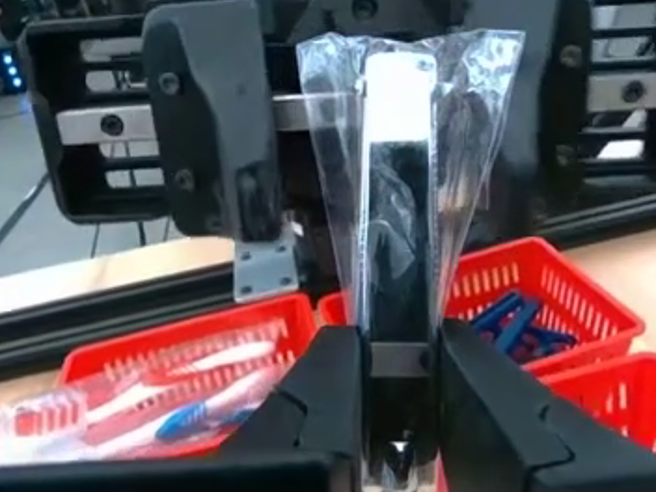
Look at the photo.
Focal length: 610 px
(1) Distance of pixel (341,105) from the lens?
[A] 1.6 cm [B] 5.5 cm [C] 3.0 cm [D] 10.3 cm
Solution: [D] 10.3 cm
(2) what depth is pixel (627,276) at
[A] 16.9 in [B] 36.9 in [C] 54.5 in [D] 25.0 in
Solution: [A] 16.9 in
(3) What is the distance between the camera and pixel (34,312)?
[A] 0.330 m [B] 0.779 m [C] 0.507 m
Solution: [C] 0.507 m
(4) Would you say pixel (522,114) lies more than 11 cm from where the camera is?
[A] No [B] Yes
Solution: [B] Yes
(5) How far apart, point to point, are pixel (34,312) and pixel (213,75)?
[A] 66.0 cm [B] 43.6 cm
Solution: [B] 43.6 cm
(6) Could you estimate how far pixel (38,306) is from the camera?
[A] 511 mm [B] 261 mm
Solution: [A] 511 mm
